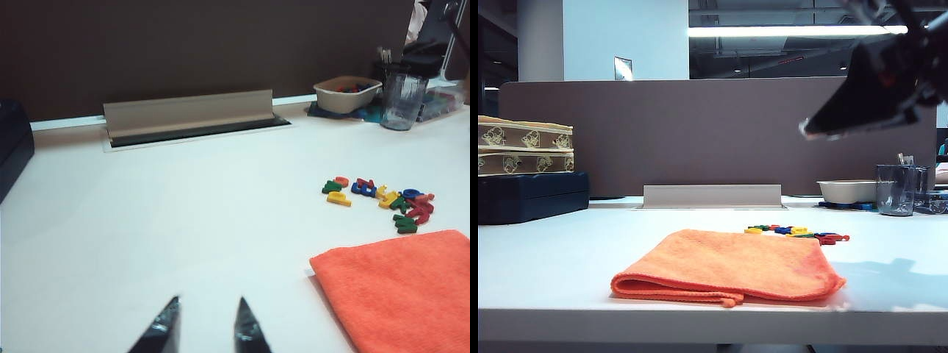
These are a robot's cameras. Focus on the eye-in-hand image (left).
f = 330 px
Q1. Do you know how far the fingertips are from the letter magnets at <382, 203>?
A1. 15.8 in.

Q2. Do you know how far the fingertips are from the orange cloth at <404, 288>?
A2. 10.5 in.

